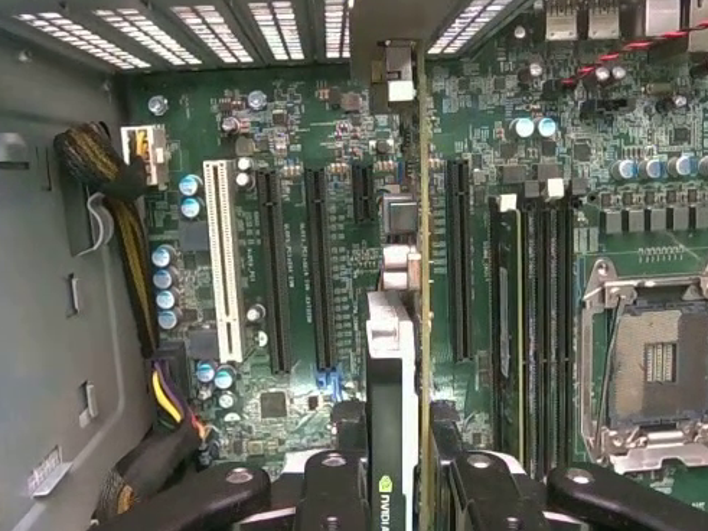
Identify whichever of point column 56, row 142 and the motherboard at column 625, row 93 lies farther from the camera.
Of point column 56, row 142 and the motherboard at column 625, row 93, the one sitting further away is the motherboard at column 625, row 93.

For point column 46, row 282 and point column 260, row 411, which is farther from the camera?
Between point column 46, row 282 and point column 260, row 411, the more distant from the lens is point column 260, row 411.

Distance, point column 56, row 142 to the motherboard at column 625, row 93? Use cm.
The direct distance between point column 56, row 142 and the motherboard at column 625, row 93 works out to 22.7 cm.

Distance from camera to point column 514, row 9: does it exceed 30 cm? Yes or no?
no

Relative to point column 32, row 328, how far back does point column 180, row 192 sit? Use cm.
How much farther point column 180, row 192 is than point column 32, row 328 from the camera: 7.5 cm.

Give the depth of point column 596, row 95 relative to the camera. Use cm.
Point column 596, row 95 is at a depth of 24.4 cm.

